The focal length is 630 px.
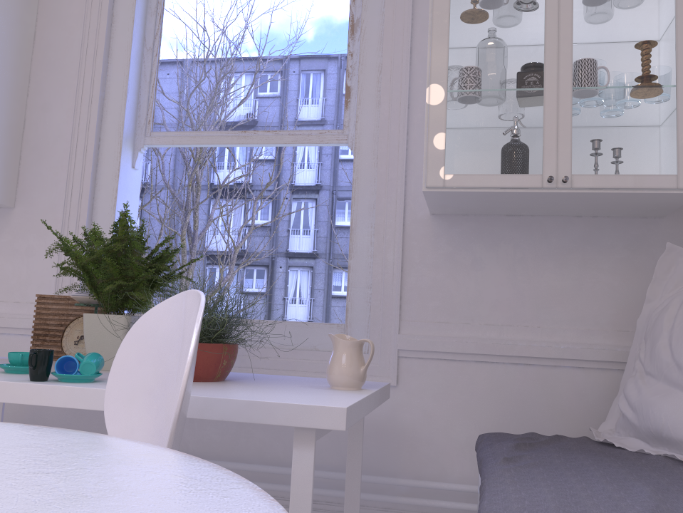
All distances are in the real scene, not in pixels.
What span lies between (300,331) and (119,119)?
4.04ft

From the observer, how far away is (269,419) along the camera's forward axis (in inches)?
54.5

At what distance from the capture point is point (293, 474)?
1396 mm

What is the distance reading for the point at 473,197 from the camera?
2.07m

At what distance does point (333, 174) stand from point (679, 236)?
4.06 metres

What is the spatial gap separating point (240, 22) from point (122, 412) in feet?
6.78

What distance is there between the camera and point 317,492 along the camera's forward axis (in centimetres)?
228

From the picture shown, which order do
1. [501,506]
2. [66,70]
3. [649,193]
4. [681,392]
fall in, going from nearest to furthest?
[501,506], [681,392], [649,193], [66,70]

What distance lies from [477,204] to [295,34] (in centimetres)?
119

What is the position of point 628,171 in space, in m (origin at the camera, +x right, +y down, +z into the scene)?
(0.86, -0.26, 1.89)

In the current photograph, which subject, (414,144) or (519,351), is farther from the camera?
(414,144)

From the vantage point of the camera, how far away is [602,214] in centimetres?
222

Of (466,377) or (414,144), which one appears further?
(414,144)

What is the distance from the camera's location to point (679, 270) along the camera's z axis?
1985 millimetres

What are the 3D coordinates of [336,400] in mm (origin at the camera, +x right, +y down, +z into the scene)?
(-12, 336, 1481)

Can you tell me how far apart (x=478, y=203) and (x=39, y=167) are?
6.21 ft

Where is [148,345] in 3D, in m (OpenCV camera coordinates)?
(-0.38, 0.18, 1.26)

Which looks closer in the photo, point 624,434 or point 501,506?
point 501,506

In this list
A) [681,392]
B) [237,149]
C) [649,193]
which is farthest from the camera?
[237,149]

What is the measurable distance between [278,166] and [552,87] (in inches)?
172

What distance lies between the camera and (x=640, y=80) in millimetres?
1912

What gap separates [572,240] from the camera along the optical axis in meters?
2.27

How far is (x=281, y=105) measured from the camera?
273 centimetres
